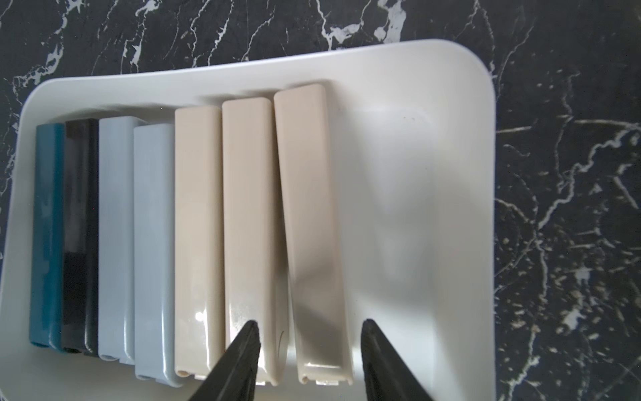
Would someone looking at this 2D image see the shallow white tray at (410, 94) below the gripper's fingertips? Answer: No.
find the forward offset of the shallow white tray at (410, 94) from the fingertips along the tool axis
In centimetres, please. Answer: Around 8.0 centimetres forward.
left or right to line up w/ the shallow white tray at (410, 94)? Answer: For the shallow white tray at (410, 94), it's right.
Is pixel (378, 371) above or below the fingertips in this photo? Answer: In the photo, pixel (378, 371) is below the fingertips.
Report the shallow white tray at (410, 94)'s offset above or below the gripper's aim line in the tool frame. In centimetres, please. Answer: Move the gripper 8.2 centimetres up.
